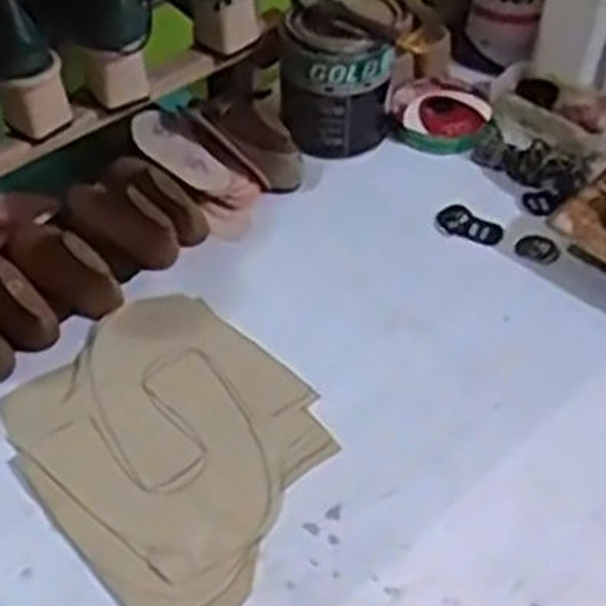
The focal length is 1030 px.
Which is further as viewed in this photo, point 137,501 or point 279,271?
point 279,271

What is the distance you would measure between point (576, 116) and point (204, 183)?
1.228 ft

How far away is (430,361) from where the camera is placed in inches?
34.36

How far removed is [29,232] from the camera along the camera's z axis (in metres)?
0.914

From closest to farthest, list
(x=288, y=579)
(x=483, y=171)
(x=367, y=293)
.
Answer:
(x=288, y=579)
(x=367, y=293)
(x=483, y=171)

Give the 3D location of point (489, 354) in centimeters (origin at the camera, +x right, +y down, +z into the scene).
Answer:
(15.5, 4.3, 87.3)

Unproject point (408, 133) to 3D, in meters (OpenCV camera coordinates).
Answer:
(0.105, -0.170, 1.044)

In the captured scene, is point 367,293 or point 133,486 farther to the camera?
point 367,293

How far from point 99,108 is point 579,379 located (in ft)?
1.546

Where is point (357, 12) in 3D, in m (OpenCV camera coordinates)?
(0.050, -0.273, 0.981)

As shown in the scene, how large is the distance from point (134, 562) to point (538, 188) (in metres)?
0.525

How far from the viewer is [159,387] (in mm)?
822

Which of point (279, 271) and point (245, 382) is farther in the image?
point (279, 271)

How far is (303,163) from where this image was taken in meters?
0.998

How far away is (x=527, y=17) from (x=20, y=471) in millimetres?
678

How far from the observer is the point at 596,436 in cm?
81.3

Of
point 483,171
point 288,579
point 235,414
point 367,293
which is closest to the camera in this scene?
point 288,579

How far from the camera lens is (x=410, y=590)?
2.355 feet

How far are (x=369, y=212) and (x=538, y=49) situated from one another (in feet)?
0.922

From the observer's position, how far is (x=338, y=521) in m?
0.751

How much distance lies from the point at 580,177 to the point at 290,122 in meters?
0.282

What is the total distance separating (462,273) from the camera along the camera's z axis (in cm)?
92.8

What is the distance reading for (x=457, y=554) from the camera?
73.3cm
